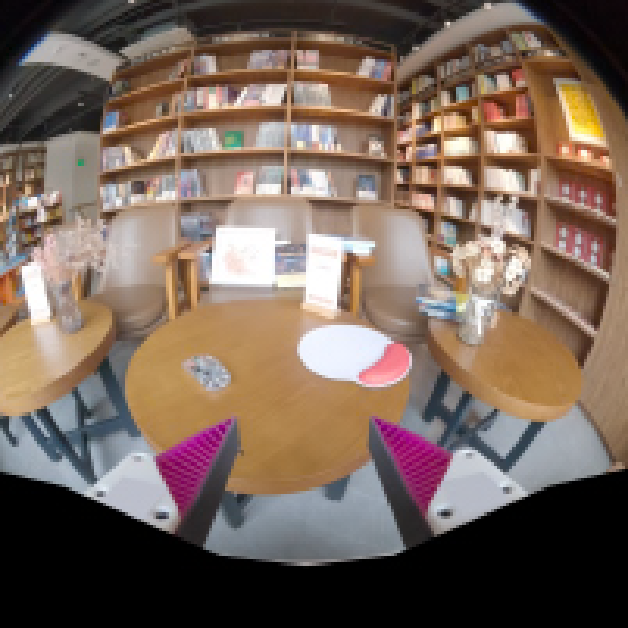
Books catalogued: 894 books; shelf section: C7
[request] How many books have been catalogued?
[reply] 894 books
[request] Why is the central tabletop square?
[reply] It is not square; it is round.
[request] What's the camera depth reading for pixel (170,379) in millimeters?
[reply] 467 mm or so.
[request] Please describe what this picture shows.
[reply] The picture shows a gripper with two magenta-lined fingers facing a round wooden table that holds a computer mouse and a wrist-rest mouse pad, with chairs, side tables with dried flowers, and bookshelves around it.
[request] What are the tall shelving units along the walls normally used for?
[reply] They are normally used for storing and displaying books.
